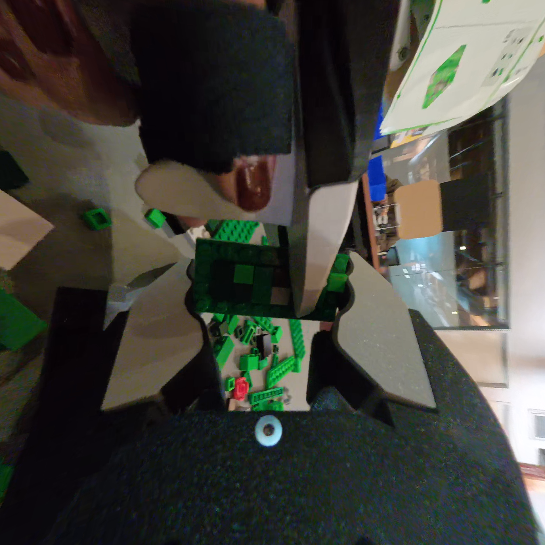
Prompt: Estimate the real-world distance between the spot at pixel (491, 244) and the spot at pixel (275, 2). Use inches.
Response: approx. 167.9 in

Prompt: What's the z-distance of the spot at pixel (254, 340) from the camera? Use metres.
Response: approx. 0.204 m

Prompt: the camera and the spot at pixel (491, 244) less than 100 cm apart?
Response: no

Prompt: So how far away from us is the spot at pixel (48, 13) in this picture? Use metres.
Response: approx. 0.046 m

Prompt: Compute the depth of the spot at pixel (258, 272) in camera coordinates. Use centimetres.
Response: approx. 9.4 cm

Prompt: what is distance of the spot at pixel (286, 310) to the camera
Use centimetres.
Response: approx. 9.9 cm

